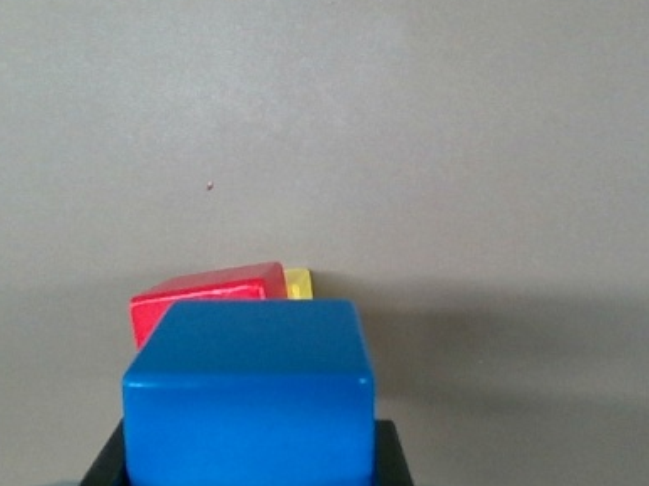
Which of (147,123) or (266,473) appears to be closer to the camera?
(266,473)

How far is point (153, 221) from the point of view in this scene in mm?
321

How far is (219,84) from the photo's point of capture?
1.024 ft

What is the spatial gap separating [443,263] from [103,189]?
17.1 cm

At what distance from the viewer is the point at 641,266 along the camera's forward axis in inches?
12.12

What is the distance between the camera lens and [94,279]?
32.7 centimetres

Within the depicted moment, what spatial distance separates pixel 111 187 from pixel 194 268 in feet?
0.190

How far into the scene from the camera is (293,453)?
12.8 centimetres

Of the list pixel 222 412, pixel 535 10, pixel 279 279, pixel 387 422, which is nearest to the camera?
pixel 222 412

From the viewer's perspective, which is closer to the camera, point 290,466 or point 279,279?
point 290,466

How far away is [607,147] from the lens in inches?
11.94

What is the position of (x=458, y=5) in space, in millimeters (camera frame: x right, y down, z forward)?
(62, -111, 301)

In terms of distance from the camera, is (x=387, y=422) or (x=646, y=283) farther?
(x=646, y=283)

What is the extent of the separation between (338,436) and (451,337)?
0.198 meters

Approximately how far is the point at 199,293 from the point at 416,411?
14.2 centimetres

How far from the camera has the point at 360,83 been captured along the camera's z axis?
308 millimetres

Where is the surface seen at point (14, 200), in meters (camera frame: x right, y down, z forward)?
(-0.158, -0.021, 0.325)

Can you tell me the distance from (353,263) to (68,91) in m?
0.166

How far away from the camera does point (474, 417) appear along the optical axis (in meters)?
0.320

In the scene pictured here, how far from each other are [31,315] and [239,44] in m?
0.174

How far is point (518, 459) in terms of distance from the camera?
0.321 meters

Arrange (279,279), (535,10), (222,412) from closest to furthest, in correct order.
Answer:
(222,412)
(279,279)
(535,10)

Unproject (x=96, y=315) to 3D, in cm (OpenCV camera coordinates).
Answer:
(-11.6, 3.7, 32.9)
